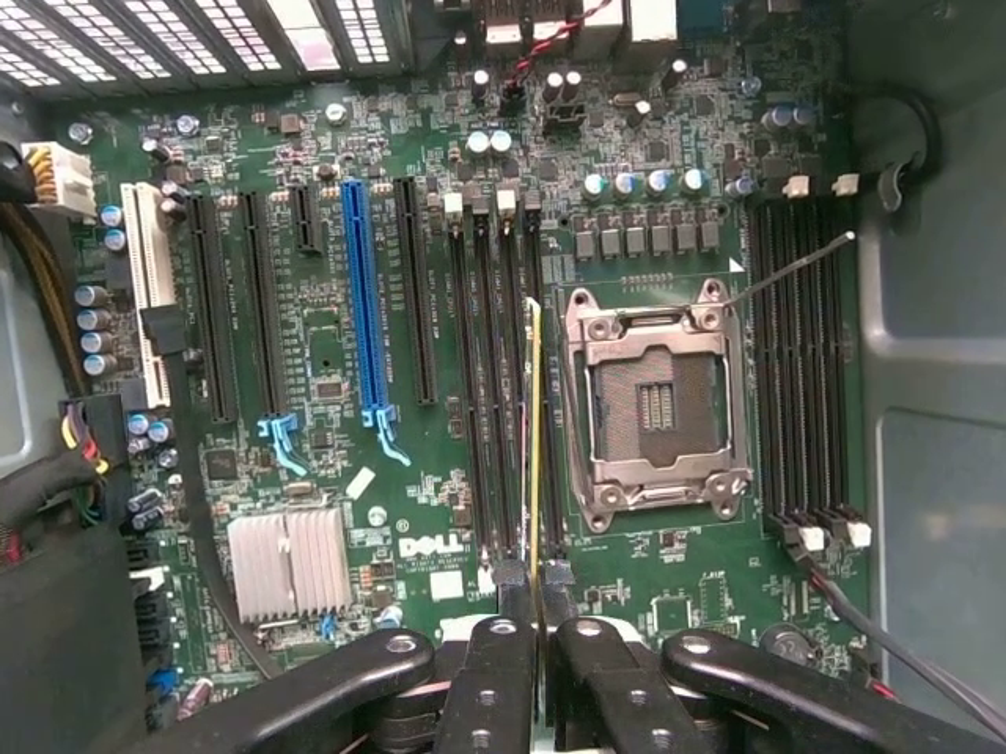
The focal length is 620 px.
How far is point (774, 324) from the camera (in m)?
0.264
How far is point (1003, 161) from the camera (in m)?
0.196
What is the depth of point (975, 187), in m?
0.208
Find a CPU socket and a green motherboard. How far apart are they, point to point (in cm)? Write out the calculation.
CPU socket: pixel (654, 373), depth ~ 26.0 cm
Green motherboard: pixel (671, 569), depth ~ 27.1 cm
Difference in the image plane ~ 8.7 cm
Depth difference = 27.1 - 26.0 = 1.1 cm
Distance = sqrt(difference in the image plane**2 + depth difference**2) = sqrt(8.7**2 + 1.1**2) = 8.8 cm
